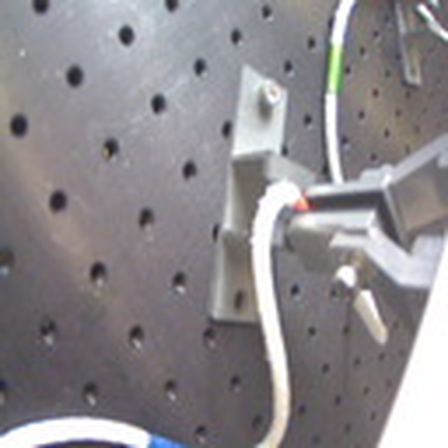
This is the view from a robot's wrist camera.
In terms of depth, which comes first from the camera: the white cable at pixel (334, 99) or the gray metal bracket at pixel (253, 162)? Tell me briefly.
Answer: The gray metal bracket.
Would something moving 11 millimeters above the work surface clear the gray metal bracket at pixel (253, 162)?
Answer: no
